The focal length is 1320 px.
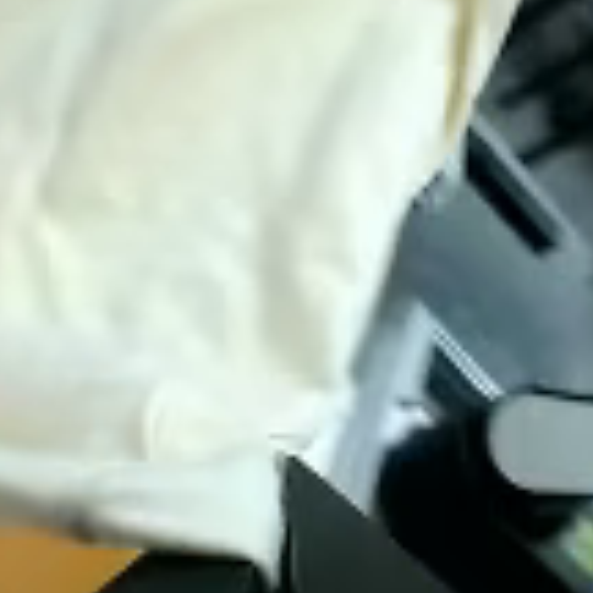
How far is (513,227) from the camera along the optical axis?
3.865 feet

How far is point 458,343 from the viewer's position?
3.196 ft

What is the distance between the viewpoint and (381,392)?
879 millimetres

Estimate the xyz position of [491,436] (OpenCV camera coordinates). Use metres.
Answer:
(0.110, 0.079, 0.749)

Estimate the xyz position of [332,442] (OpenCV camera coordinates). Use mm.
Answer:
(22, 92, 829)

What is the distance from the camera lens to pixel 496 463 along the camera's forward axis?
0.748 meters

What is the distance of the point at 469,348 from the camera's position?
1011 millimetres

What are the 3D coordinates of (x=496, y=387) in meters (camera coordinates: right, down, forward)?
(0.149, 0.067, 0.981)

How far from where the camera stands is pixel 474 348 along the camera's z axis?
3.344 feet

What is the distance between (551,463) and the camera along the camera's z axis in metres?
0.733

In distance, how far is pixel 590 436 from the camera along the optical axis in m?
0.722

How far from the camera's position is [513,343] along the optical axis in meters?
1.068
